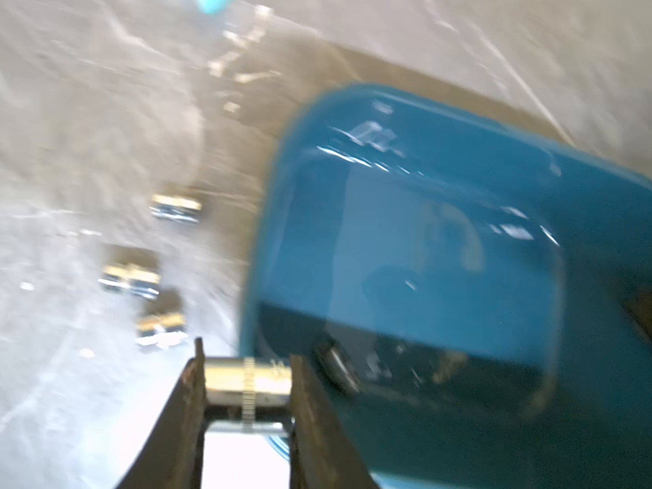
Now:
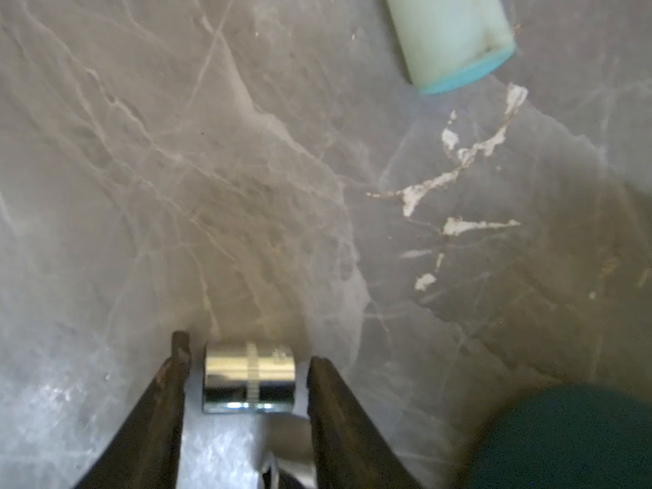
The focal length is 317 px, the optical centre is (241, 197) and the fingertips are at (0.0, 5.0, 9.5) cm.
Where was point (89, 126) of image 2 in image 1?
[45, 53]
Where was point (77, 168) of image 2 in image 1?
[42, 72]
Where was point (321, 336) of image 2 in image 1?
[179, 140]
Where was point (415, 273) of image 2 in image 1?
[224, 103]
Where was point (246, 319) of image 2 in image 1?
[138, 135]
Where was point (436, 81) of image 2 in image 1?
[204, 5]
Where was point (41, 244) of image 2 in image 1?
[28, 110]
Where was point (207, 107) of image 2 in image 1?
[102, 37]
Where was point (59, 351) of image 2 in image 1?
[43, 161]
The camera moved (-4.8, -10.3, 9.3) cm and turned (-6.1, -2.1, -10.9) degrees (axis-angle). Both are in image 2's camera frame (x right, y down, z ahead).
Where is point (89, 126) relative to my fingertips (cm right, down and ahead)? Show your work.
Same point in image 1: (45, 53)
Lens distortion: small, but non-square pixels can throw off triangulation
Estimated depth ~ 9.3 cm
Right of the camera = (x - centre x) * depth / focal length = (89 - 241) * 9.3 / 317 = -4.5 cm
Down from the camera = (y - centre y) * depth / focal length = (126 - 197) * 9.3 / 317 = -2.1 cm
From the fingertips = (right, down, depth) - fingertips = (-4.5, -2.1, 9.3) - (0.0, 5.0, 9.5) = (-4.5, -7.1, -0.2) cm
Between the fingers? no
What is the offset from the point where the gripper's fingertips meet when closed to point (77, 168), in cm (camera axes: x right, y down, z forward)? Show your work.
Same point in image 1: (42, 72)
Lens distortion: small, but non-square pixels can throw off triangulation
Estimated depth ~ 9.3 cm
Right of the camera = (x - centre x) * depth / focal length = (77 - 241) * 9.3 / 317 = -4.8 cm
Down from the camera = (y - centre y) * depth / focal length = (168 - 197) * 9.3 / 317 = -0.9 cm
From the fingertips = (right, down, depth) - fingertips = (-4.8, -0.9, 9.3) - (0.0, 5.0, 9.5) = (-4.8, -5.9, -0.2) cm
Between the fingers? no
